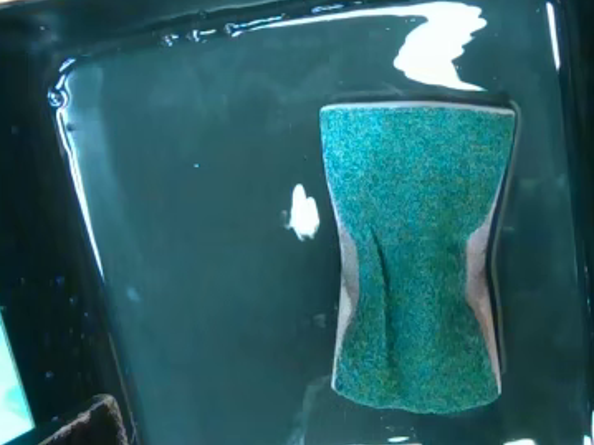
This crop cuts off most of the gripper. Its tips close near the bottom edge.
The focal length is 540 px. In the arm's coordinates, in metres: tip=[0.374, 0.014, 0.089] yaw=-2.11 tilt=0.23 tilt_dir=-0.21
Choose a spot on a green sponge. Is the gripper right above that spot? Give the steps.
Green sponge: at (417, 156)
Where the gripper would land: (395, 302)
Gap right in the image ~ 0.005 m
Gap up in the image ~ 0.044 m
Image right, in the arm's axes = (cos(yaw), sin(yaw)) = (cos(-2.11), sin(-2.11)) = (-0.513, -0.858)
Image up, in the arm's axes = (-sin(yaw), cos(yaw)) = (0.858, -0.513)
Move = gap right * image right + gap up * image up = 0.005 * (-0.513, -0.858) + 0.044 * (0.858, -0.513) = (0.035, -0.027) m
Target = tip + move = (0.374, 0.014) + (0.035, -0.027) = (0.409, -0.013) m
Length of the move = sqrt(0.035**2 + (-0.027)**2) = 0.044 m
Lined up (within 0.02 m)? 0.044 >= 0.02, so no
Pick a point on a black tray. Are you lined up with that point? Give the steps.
Black tray: at (134, 91)
Where the gripper would land: (395, 302)
Gap right in the image ~ -0.091 m
Gap up in the image ~ 0.062 m
Image right, in the arm's axes = (cos(yaw), sin(yaw)) = (cos(-2.11), sin(-2.11)) = (-0.513, -0.858)
Image up, in the arm's axes = (-sin(yaw), cos(yaw)) = (0.858, -0.513)
Move = gap right * image right + gap up * image up = -0.091 * (-0.513, -0.858) + 0.062 * (0.858, -0.513) = (0.100, 0.046) m
Target = tip + move = (0.374, 0.014) + (0.100, 0.046) = (0.474, 0.060) m
Length of the move = sqrt(0.100**2 + 0.046**2) = 0.110 m
Lined up (within 0.02 m)? 0.110 >= 0.02, so no
